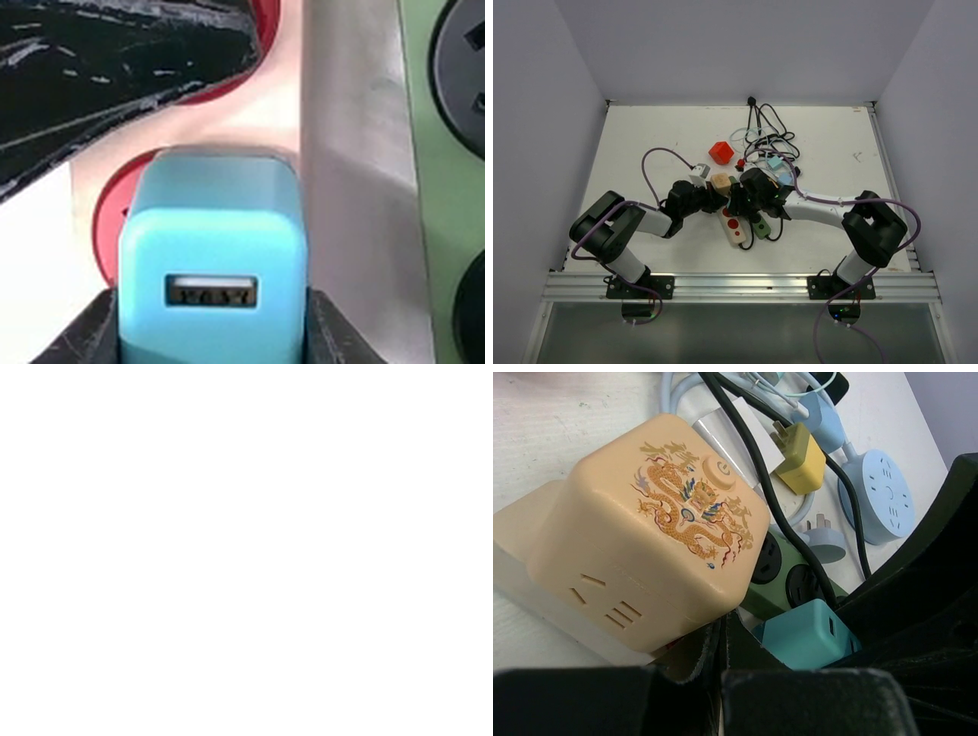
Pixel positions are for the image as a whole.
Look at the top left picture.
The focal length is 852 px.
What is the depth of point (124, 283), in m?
0.121
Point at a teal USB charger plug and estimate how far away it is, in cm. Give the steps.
Pixel: (210, 315)
Edges: (117, 312), (304, 312)
Span in the image = 304 - 117 = 187 px
Physical span: about 2.7 cm
Distance from the camera = focal length * physical span / span in the image = 852 * 2.7 / 187 = 12.3 cm
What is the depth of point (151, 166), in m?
0.137
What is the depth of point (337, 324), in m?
0.124
